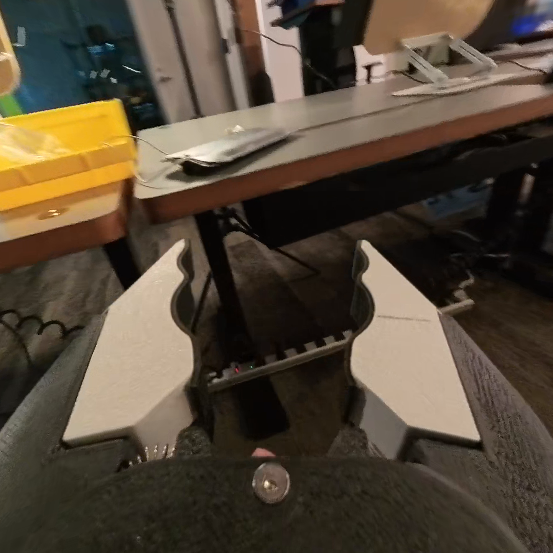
Question: From the camera, how far is the surface at (63, 326)?
Answer: About 129.3 cm.

Question: From the camera, how far is the surface at (351, 98)?
Answer: About 79.6 cm.

Question: From the camera, how far is the surface at (535, 50)?
Answer: About 97.3 cm.

Question: From the camera, how far is the surface at (267, 356)?
Answer: About 93.2 cm.

Question: From the camera, how far is the surface at (158, 236)?
Answer: About 196.3 cm.

